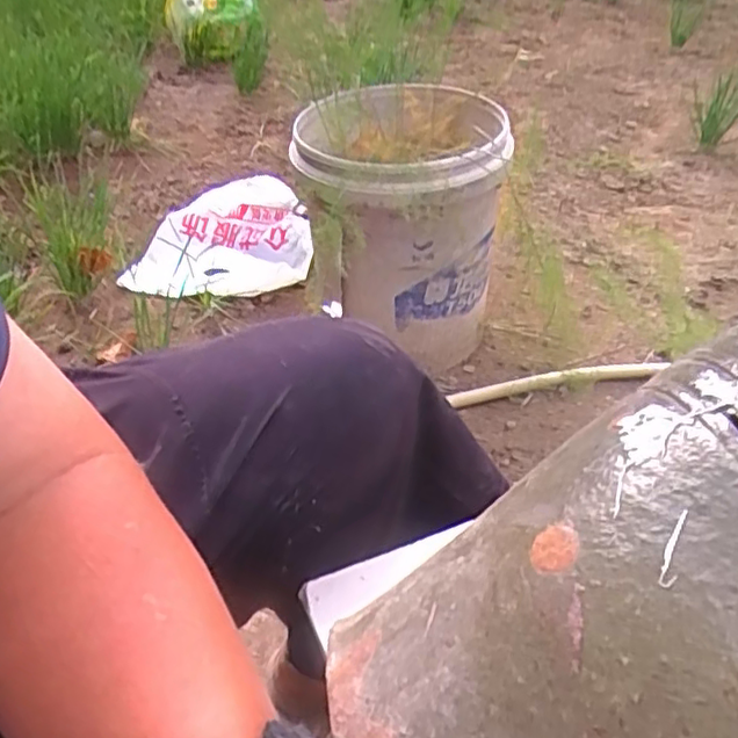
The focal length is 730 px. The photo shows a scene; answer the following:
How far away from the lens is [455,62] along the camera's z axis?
2505 millimetres

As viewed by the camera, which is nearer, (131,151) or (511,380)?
(511,380)

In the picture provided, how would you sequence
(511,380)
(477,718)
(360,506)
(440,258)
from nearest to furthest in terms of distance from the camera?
1. (477,718)
2. (360,506)
3. (440,258)
4. (511,380)

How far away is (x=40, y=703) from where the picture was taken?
231 millimetres

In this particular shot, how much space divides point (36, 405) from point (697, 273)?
1.295m

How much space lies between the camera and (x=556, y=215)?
1.492 metres

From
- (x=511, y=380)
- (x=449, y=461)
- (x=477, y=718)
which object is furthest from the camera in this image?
(x=511, y=380)

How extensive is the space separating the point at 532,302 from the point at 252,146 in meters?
0.954

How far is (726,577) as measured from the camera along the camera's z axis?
19.7 cm

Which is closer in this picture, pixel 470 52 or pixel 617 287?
pixel 617 287

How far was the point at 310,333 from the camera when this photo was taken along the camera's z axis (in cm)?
42.9

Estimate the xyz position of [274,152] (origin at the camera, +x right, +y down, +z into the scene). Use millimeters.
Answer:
(-233, -533, 1786)

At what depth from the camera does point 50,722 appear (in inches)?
9.01

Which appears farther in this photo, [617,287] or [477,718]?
[617,287]

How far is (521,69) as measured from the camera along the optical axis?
2.189 meters

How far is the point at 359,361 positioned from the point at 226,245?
1.070m

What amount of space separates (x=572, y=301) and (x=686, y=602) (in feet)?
3.549

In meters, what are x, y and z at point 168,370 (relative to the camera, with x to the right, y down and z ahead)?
(-0.116, 0.001, 0.420)

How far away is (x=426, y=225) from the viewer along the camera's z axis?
921mm

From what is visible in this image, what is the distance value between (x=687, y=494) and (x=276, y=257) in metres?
1.182

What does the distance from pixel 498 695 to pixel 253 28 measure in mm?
2425

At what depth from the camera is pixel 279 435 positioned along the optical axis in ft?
1.314

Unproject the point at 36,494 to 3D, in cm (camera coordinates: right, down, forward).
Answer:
(-11.6, 4.4, 25.3)
